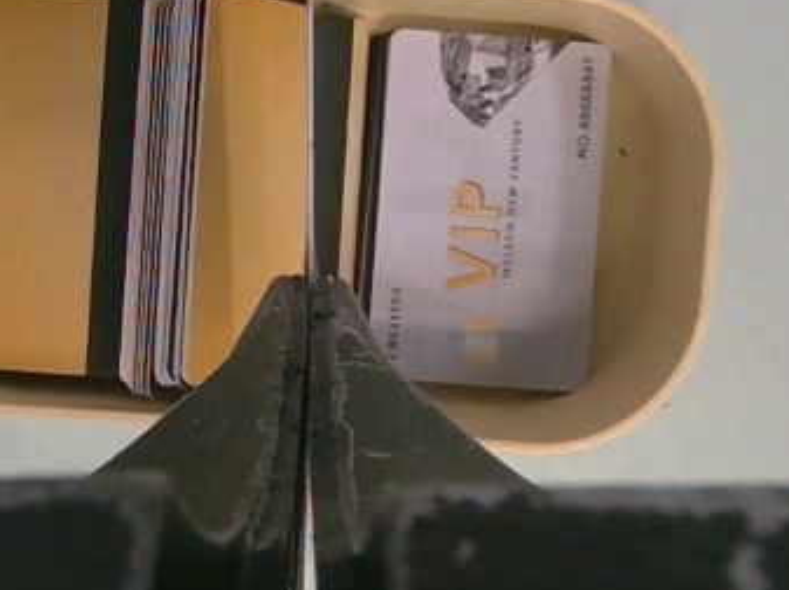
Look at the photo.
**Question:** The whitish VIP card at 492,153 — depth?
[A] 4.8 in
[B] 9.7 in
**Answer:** [B] 9.7 in

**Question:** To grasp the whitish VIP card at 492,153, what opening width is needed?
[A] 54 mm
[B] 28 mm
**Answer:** [A] 54 mm

